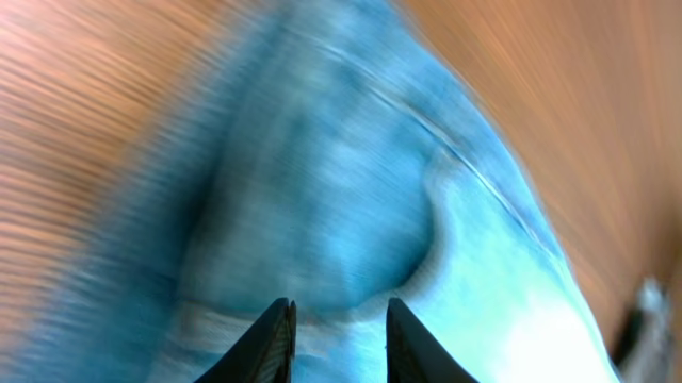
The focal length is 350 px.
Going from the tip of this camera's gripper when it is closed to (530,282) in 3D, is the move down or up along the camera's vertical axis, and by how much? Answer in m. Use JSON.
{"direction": "down", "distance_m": 0.043}

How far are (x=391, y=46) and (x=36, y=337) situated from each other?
0.152 metres

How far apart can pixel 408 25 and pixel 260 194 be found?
0.097 metres

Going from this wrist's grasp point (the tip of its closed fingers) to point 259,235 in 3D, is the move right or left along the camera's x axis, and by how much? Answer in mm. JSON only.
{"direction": "left", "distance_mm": 29}

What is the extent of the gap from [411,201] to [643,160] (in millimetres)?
450

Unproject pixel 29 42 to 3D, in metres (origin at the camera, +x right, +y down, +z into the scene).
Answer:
(-0.072, -0.034, 0.078)

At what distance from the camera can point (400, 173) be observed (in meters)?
0.163

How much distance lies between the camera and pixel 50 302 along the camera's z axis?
9.0 centimetres

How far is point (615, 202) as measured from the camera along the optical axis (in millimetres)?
404

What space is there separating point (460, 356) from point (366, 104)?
192 mm

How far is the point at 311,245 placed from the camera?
0.140 meters

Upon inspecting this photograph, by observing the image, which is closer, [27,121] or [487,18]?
[27,121]

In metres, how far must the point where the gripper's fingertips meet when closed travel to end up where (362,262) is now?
0.065

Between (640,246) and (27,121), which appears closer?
(27,121)

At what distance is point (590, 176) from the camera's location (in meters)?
0.332

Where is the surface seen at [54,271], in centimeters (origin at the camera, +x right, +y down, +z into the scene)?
(-7.5, 2.1, 8.9)

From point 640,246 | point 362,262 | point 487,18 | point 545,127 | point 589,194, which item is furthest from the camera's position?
point 640,246

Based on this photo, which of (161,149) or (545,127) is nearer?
(161,149)

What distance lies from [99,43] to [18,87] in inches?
0.80

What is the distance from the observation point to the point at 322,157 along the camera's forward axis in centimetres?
13.4

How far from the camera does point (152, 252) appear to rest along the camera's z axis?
0.338 feet

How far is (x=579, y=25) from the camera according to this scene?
250 mm

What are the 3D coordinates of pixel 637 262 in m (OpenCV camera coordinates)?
(0.486, 0.115, 0.563)

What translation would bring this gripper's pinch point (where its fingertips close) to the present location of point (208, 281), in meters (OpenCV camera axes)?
(-0.044, -0.004, 0.020)

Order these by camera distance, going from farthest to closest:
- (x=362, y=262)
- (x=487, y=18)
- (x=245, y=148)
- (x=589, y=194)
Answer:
1. (x=589, y=194)
2. (x=487, y=18)
3. (x=362, y=262)
4. (x=245, y=148)

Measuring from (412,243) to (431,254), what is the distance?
0.061 ft

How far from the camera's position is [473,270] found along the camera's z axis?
0.225 meters
